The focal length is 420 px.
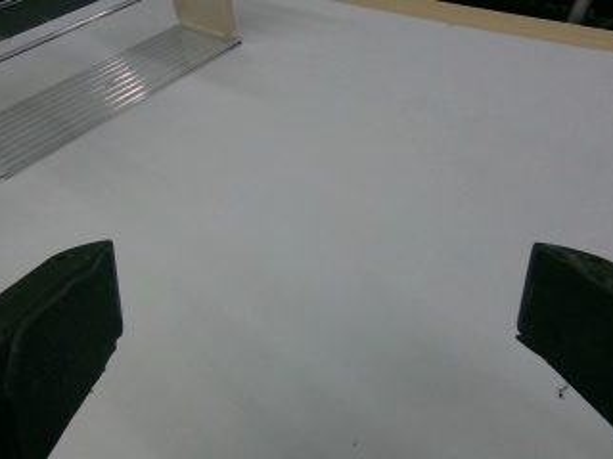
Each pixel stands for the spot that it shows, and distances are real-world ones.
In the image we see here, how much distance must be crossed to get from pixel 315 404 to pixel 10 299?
0.135 m

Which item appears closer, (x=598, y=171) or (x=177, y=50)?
(x=598, y=171)

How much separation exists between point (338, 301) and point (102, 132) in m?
0.231

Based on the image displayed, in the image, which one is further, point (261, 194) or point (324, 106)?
point (324, 106)

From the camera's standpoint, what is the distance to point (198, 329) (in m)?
0.196

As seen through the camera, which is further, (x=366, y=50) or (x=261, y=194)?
(x=366, y=50)

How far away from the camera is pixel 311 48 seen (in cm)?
38.0

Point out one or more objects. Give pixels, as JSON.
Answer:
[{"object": "clear ribbed plastic rack", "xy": [69, 87]}, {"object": "cream phone case", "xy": [205, 14]}]

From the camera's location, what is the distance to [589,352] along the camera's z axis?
0.077 m

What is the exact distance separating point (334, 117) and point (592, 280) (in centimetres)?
24.9

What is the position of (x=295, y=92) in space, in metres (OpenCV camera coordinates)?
(-0.009, -0.109, 0.331)

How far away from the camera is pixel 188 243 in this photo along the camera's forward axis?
0.763ft

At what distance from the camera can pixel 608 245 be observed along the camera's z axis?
217 mm

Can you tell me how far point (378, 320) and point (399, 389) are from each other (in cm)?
3.3

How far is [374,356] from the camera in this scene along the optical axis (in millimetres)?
184

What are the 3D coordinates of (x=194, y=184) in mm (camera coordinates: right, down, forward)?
(-73, -29, 266)

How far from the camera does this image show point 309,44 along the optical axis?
0.384 m

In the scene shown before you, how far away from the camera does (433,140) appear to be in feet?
0.918
